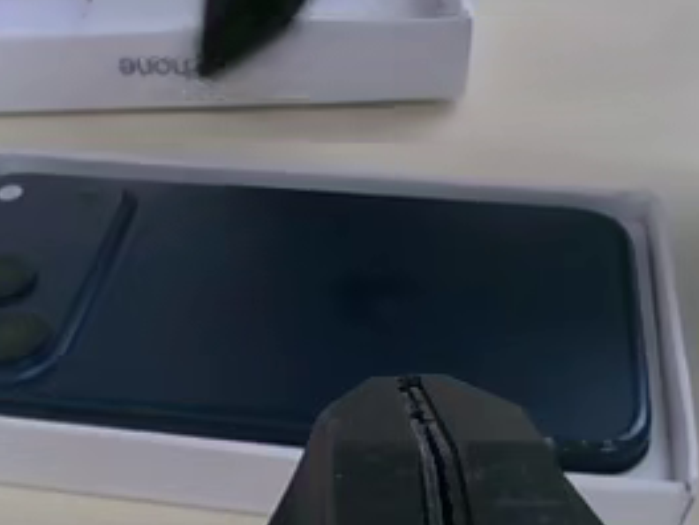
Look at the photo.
(1) Please compare the surface at <93, 178> and the surface at <382, 393> and say which is nearer to the camera.
Solution: surface at <382, 393>
(2) Depth to the surface at <581, 165>, please. Answer in meters.
Solution: 0.30
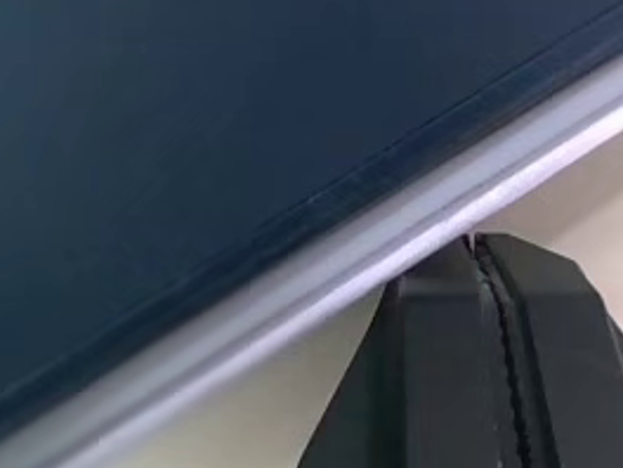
(3) Depth to the surface at <383, 98>, please. Answer in meters.
Solution: 0.08
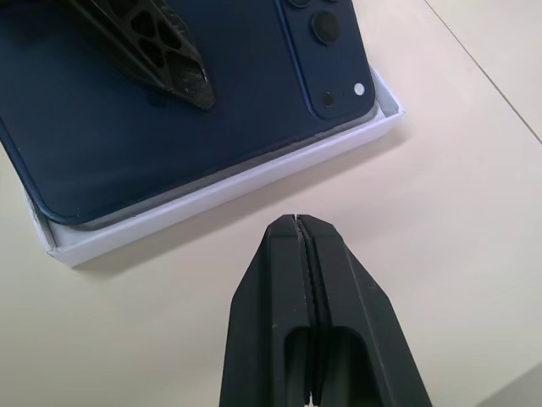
(4) Depth to the surface at <283, 309>, please. Answer in meters.
Solution: 0.06
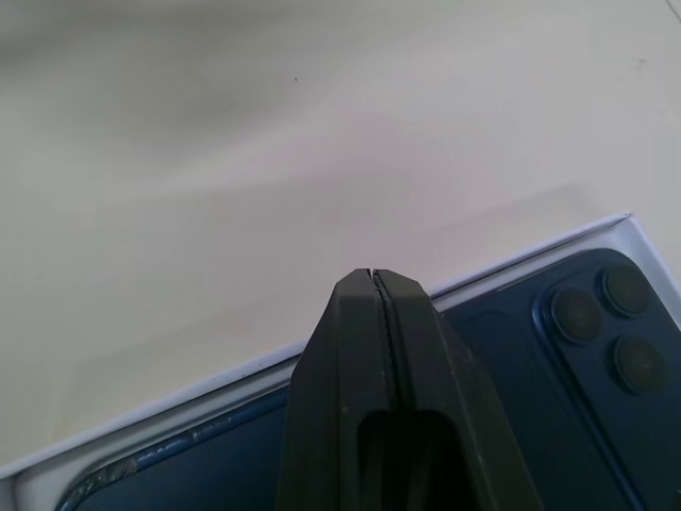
(5) Depth to the surface at <175, 428>, please. Answer in meters.
Solution: 0.09
